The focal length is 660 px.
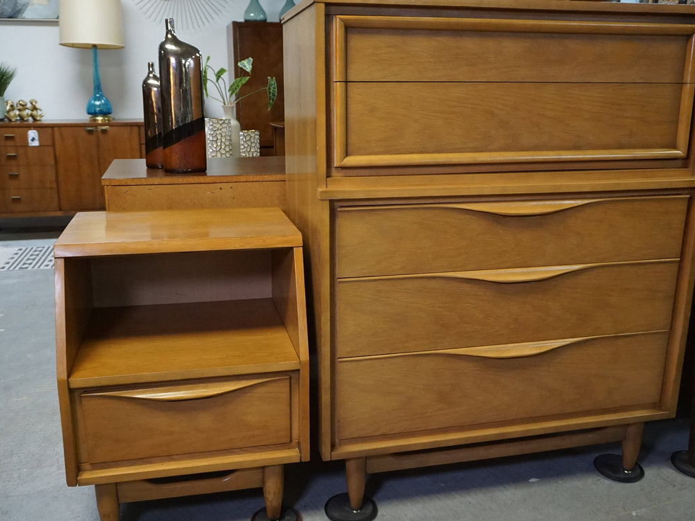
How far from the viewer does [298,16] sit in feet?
4.46

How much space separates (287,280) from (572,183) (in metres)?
0.63

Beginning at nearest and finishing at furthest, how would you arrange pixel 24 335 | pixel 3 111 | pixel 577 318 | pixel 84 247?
1. pixel 84 247
2. pixel 577 318
3. pixel 24 335
4. pixel 3 111

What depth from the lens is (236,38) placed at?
4.10 m

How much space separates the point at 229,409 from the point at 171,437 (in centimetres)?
13

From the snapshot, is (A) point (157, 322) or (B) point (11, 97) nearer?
(A) point (157, 322)

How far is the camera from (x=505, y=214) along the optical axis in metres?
1.34

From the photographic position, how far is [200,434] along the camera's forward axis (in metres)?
1.32

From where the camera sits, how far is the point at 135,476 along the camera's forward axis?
1.30 m

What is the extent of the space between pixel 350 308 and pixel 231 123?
1.22 m

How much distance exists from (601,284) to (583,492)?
1.70 ft

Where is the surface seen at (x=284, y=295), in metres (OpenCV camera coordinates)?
(-0.14, 0.08, 1.50)

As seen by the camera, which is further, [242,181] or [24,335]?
[24,335]

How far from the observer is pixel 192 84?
5.27ft

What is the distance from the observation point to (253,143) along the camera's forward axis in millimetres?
2689

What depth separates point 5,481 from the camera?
5.20 feet

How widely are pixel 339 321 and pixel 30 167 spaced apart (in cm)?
338

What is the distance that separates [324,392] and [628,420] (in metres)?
0.76

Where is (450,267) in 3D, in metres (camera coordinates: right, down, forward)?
(0.21, 0.01, 1.36)

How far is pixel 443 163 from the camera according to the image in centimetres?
132

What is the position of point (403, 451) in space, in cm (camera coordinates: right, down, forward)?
(12, 42, 143)

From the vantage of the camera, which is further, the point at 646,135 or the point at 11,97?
the point at 11,97

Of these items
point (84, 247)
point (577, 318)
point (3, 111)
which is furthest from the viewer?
point (3, 111)
